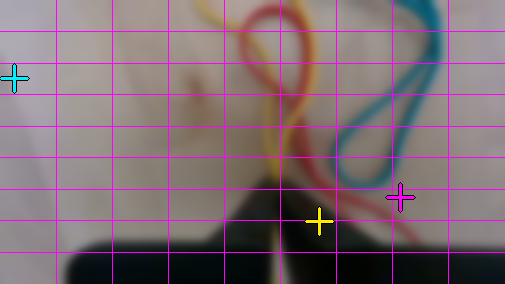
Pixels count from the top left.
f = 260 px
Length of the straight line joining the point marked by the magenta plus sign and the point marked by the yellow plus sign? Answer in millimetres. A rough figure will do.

60

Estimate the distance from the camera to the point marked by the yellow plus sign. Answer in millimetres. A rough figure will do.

68

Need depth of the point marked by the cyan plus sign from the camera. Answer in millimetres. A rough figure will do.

102

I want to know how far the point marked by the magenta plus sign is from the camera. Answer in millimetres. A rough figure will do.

108

